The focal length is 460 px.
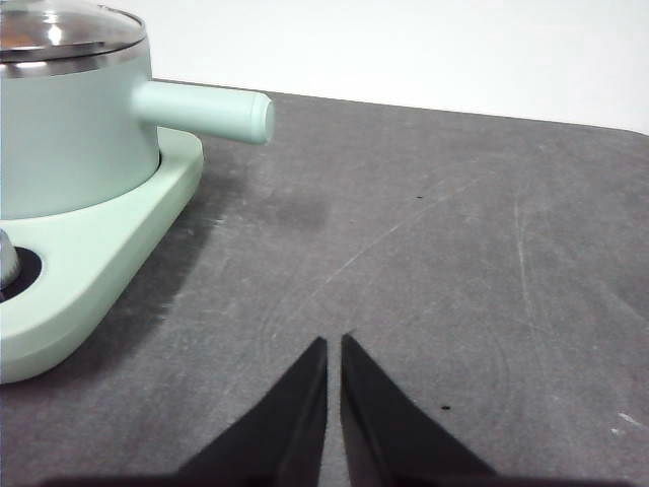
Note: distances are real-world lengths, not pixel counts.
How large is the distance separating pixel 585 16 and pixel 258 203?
0.53m

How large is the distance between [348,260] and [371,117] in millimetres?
351

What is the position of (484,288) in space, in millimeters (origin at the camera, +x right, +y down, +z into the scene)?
(113, 35, 341)

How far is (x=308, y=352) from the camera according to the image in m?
0.11

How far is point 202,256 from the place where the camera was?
34.5 cm

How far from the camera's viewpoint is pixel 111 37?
0.862 feet

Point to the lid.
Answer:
[61, 30]

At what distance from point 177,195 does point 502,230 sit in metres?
0.28

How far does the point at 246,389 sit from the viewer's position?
24.9 cm

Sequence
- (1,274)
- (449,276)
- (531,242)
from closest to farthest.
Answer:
(1,274), (449,276), (531,242)

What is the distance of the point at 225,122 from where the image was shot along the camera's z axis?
0.28 meters

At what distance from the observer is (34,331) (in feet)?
0.67

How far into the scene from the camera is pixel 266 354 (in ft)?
0.89

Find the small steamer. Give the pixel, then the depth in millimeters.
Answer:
[71, 133], 255 millimeters

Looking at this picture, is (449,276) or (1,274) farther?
(449,276)

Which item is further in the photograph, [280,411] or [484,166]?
[484,166]

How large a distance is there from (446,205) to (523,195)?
9.5 cm

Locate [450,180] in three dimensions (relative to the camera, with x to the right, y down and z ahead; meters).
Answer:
(0.128, -0.067, 0.495)

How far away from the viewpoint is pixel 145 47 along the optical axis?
29.1 cm
